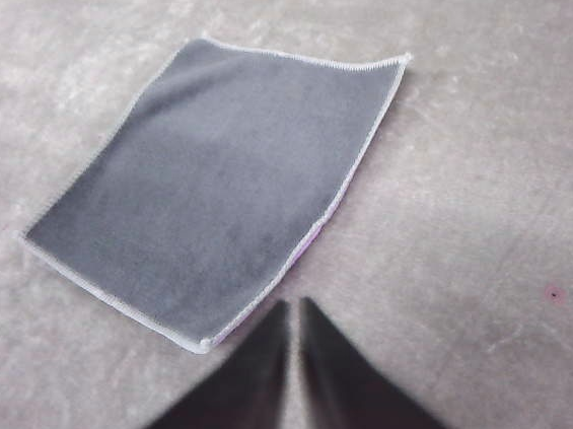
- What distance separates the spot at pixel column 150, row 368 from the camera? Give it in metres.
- Approx. 0.292 m.
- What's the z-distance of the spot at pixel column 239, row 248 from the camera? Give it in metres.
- Approx. 0.315 m.
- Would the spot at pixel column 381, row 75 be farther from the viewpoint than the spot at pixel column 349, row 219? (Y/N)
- Y.
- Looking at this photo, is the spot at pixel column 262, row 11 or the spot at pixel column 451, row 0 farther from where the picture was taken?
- The spot at pixel column 262, row 11.
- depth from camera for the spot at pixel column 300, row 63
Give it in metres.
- Approx. 0.390 m.
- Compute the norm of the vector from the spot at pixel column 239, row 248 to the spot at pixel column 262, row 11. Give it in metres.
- Approx. 0.255 m.
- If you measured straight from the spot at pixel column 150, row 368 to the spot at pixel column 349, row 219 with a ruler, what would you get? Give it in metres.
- Approx. 0.157 m.
